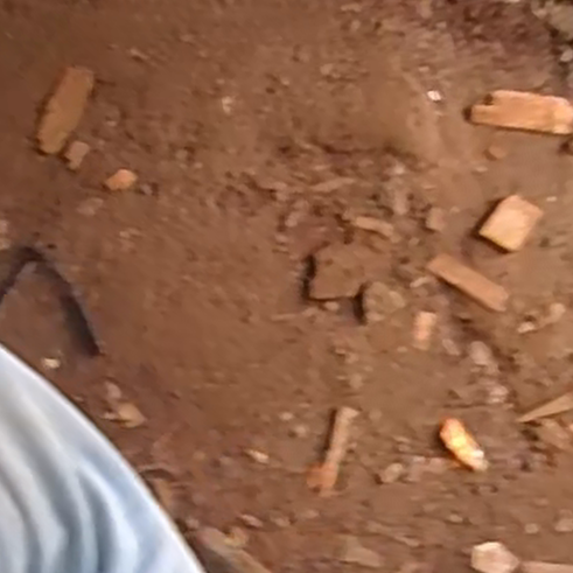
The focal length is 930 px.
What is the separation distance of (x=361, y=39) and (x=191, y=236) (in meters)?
0.462

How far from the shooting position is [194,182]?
1.578 m

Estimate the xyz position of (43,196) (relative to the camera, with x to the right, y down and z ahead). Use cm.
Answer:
(-41.4, -15.3, 157.1)

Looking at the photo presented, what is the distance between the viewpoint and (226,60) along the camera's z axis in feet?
5.409

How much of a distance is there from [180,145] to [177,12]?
0.898 feet

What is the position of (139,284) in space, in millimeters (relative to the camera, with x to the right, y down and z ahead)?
(-244, -4, 1537)

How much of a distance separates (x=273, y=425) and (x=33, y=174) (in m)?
0.596

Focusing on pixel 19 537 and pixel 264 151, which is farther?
pixel 264 151

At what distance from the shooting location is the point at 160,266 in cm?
154.4

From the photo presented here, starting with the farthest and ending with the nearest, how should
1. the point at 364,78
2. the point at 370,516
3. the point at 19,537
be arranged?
the point at 364,78, the point at 370,516, the point at 19,537

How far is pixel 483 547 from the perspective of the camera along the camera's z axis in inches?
57.97

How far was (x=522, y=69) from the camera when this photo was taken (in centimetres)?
168.8

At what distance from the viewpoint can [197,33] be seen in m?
1.673

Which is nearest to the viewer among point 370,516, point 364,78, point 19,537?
point 19,537

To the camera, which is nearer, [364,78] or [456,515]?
[456,515]

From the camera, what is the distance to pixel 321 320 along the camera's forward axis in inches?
60.65

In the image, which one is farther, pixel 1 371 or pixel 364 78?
pixel 364 78

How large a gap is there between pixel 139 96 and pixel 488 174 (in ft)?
2.032

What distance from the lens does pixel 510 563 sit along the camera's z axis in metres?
1.468

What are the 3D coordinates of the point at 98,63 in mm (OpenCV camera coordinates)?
(-338, -401, 1664)

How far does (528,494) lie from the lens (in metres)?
1.500

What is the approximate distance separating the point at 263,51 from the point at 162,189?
300 millimetres

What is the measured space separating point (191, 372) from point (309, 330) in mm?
205
